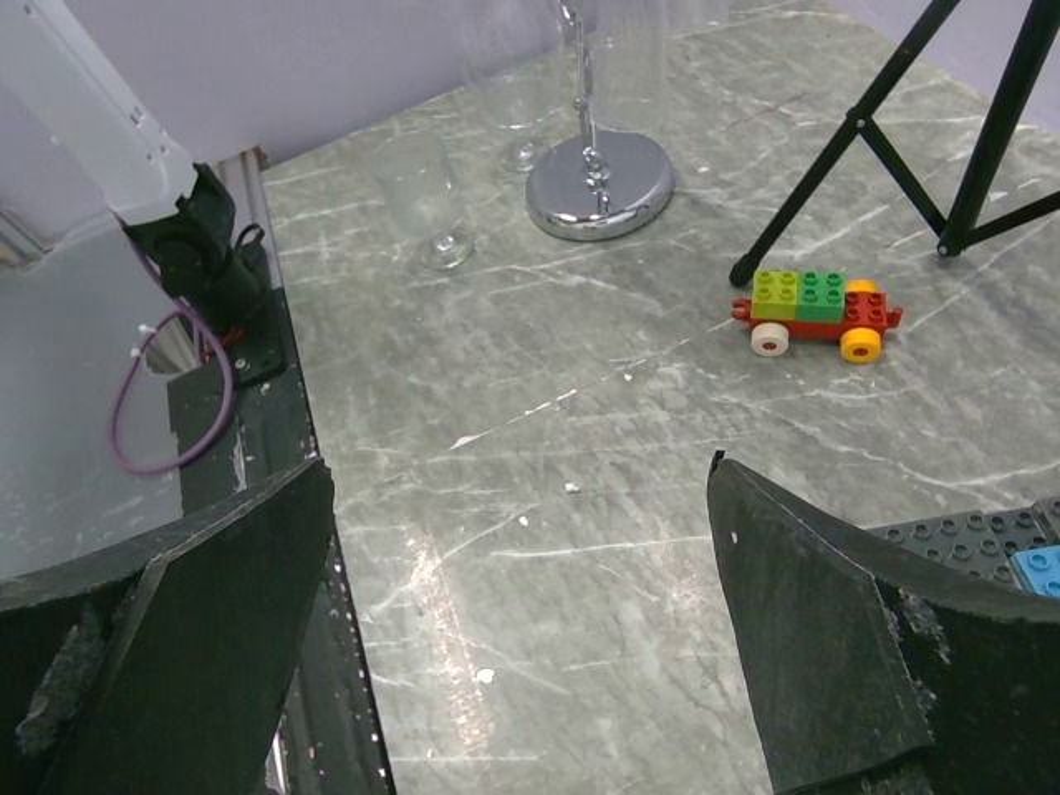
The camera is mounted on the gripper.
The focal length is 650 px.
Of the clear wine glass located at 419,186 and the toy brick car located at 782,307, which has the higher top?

The clear wine glass

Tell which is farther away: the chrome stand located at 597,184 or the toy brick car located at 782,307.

The chrome stand

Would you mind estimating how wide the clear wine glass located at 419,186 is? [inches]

2.7 in

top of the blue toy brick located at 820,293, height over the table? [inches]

2.0 in

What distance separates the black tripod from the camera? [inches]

19.4 in

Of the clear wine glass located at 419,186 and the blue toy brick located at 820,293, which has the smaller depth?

The blue toy brick

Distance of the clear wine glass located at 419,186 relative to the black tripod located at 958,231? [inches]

17.6 in

